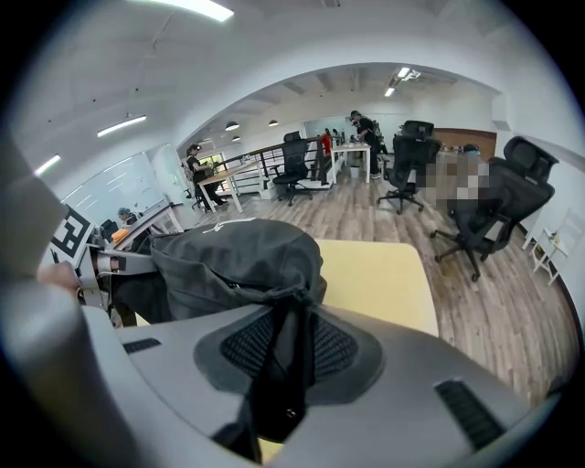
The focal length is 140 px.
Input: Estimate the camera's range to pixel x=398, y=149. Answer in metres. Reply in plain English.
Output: Maybe 1.09 m.
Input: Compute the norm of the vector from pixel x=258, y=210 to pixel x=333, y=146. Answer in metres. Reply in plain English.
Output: That's roughly 2.05 m.
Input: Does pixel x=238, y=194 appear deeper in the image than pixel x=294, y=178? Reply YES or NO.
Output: YES
